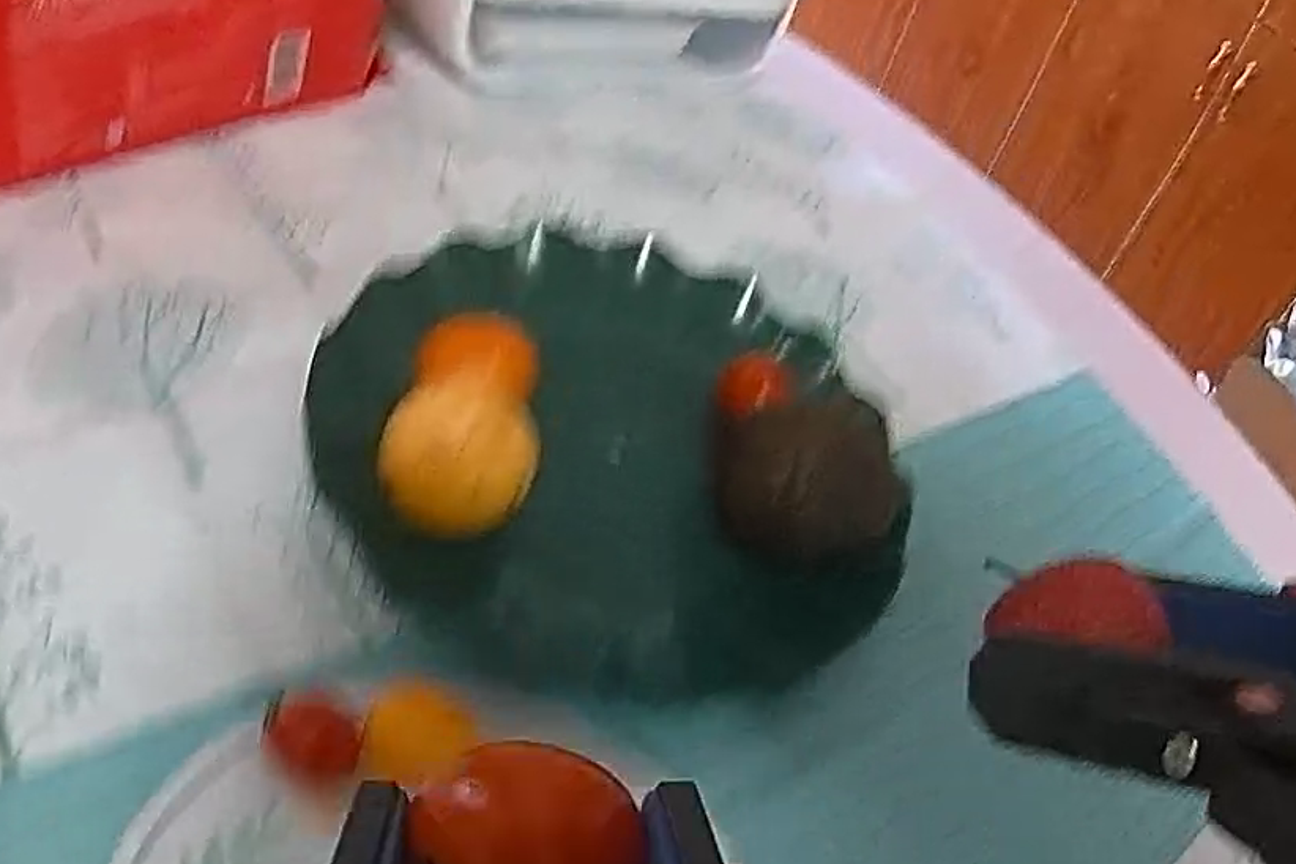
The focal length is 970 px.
Looking through the camera, the small red tomato at (528, 849) is about 4.3 inches away.
Looking through the camera, the green plate at (615, 585) is about 13.6 inches away.
Looking through the camera, the yellow fruit at (458, 450) is about 12.3 inches away.
The distance from the yellow fruit at (458, 450) to the small red tomato at (528, 849) is 8.5 inches.
A grasp on the yellow fruit at (458, 450) requires a jaw opening of about 2.1 inches.
